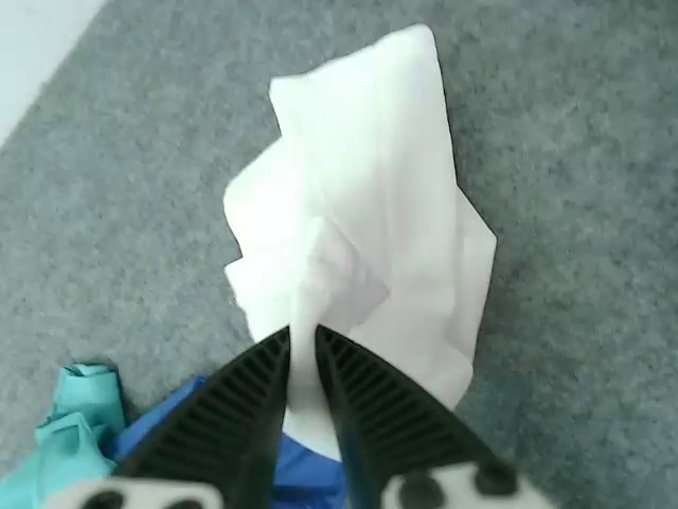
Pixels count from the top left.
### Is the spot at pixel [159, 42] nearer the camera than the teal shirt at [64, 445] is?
No

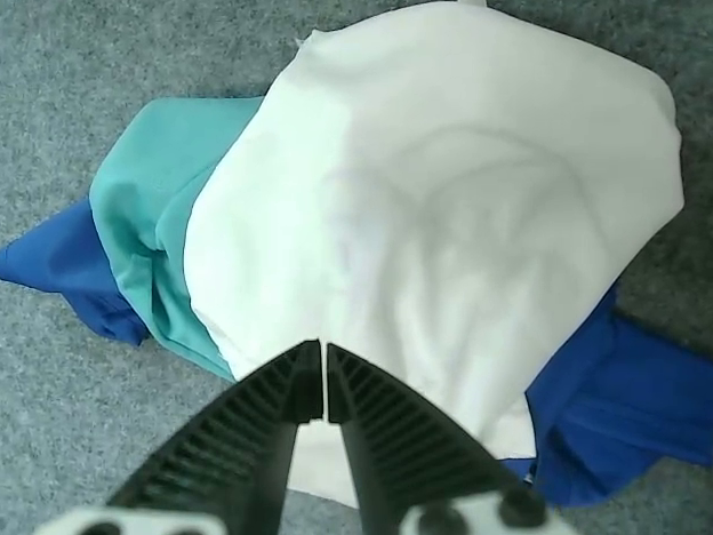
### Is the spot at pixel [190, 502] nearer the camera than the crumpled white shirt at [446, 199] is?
Yes

